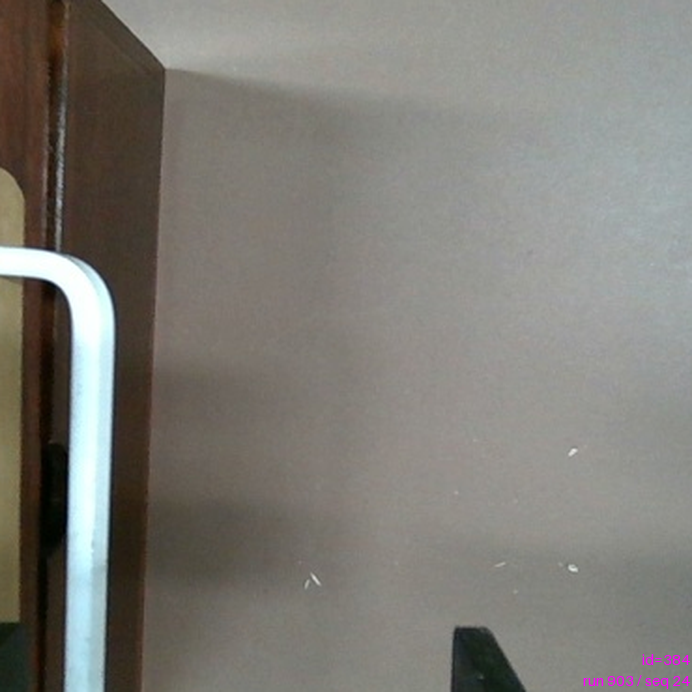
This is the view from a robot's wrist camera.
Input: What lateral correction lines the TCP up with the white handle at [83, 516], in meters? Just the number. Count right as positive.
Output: -0.044
